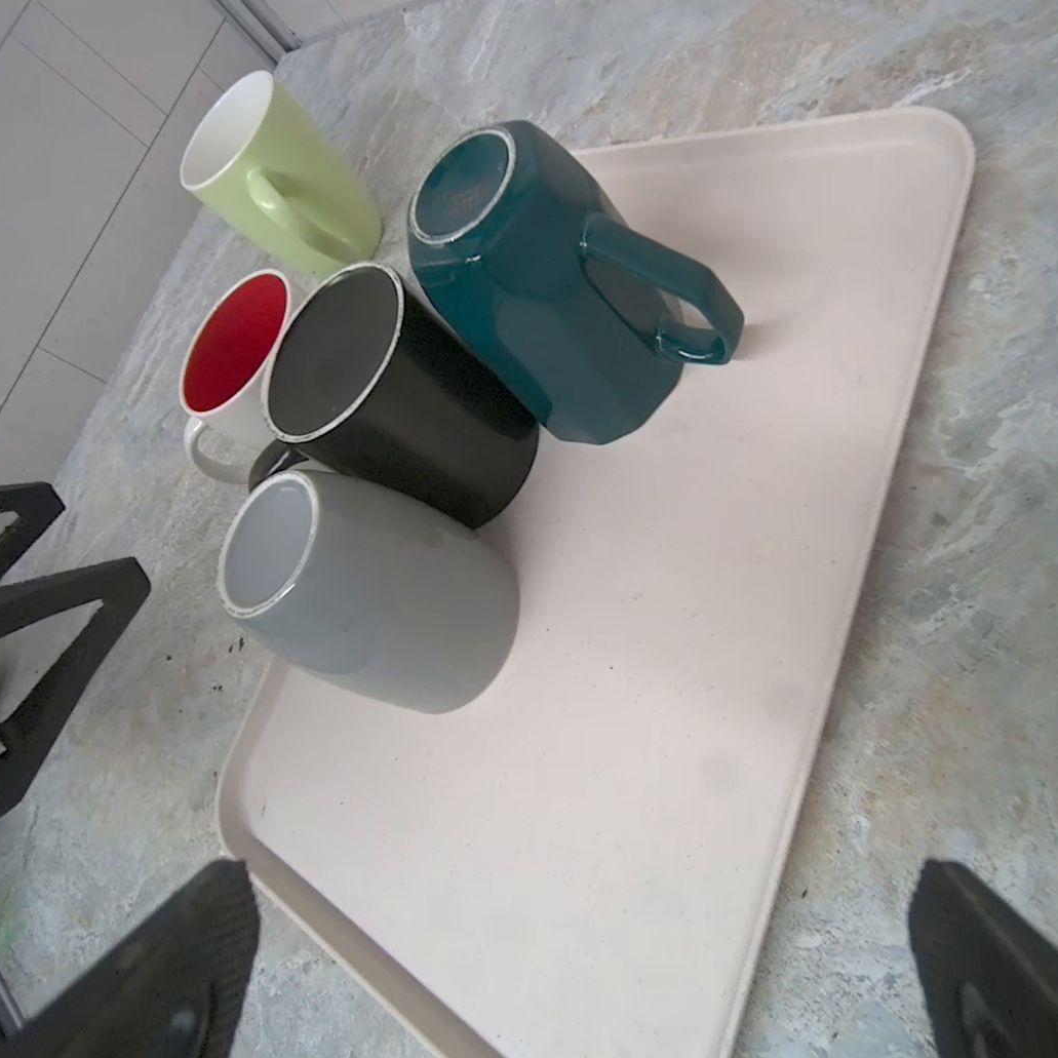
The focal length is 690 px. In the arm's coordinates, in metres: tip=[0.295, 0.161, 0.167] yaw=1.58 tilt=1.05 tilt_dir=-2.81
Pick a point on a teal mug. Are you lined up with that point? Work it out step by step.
Teal mug: at (544, 291)
Going straight down, the gripper lands at: (830, 898)
Offset right in the image ~ -0.055 m
Offset up in the image ~ 0.184 m
Image right, in the arm's axes = (cos(yaw), sin(yaw)) = (cos(1.58), sin(1.58)) = (-0.009, 1.000)
Image up, in the arm's axes = (-sin(yaw), cos(yaw)) = (-1.000, -0.009)
Move = offset right * image right + offset up * image up = -0.055 * (-0.009, 1.000) + 0.184 * (-1.000, -0.009) = (-0.184, -0.057) m
Target = tip + move = (0.295, 0.161) + (-0.184, -0.057) = (0.111, 0.104) m
Distance to move = sqrt((-0.184)**2 + (-0.057)**2) = 0.193 m
Lined up (within 0.02 m)? 0.193 >= 0.02, so no
